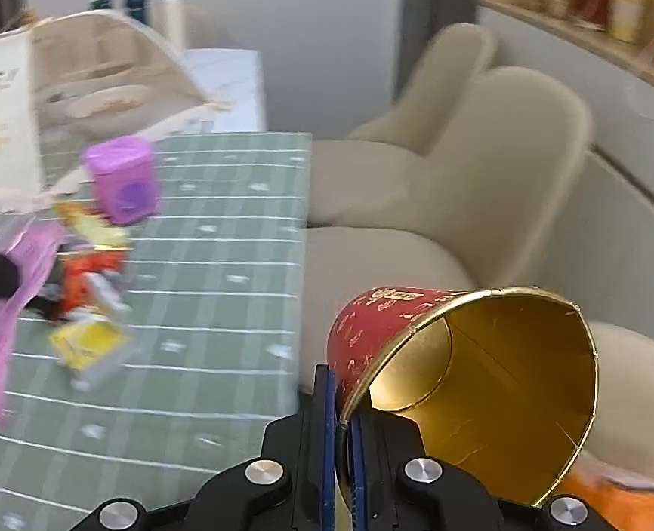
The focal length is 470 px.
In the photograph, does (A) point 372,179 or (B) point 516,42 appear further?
(A) point 372,179

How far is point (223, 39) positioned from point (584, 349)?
2.22 meters

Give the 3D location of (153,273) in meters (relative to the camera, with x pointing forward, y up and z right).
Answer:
(0.488, -0.009, -0.190)

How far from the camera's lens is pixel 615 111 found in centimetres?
74.0

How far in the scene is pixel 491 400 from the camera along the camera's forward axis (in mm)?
151

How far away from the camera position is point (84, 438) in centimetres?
32.7

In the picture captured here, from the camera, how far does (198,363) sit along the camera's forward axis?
1.297ft

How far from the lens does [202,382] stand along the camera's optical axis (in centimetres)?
38.0

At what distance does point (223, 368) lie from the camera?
0.39 metres

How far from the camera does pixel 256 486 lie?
0.07 meters

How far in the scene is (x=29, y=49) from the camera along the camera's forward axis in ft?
1.94

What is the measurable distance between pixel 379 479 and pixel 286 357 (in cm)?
33.0

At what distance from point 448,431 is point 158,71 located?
0.87 meters

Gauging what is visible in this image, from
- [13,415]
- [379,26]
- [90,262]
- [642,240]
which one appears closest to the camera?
[13,415]

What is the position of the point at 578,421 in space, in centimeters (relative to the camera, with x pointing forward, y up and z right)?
(12.0, -4.7, 7.5)

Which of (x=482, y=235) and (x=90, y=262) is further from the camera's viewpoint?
(x=482, y=235)

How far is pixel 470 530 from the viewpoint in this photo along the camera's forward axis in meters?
0.06

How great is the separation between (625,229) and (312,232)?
2.337ft

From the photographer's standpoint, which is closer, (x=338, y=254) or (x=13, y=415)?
(x=13, y=415)

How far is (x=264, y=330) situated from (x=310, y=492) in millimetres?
354

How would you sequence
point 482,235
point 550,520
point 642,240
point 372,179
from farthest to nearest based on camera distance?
point 372,179 > point 482,235 > point 642,240 > point 550,520

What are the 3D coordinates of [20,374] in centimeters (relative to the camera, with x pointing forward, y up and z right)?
(36.8, -10.4, -29.4)

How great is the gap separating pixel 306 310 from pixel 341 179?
48.3 cm
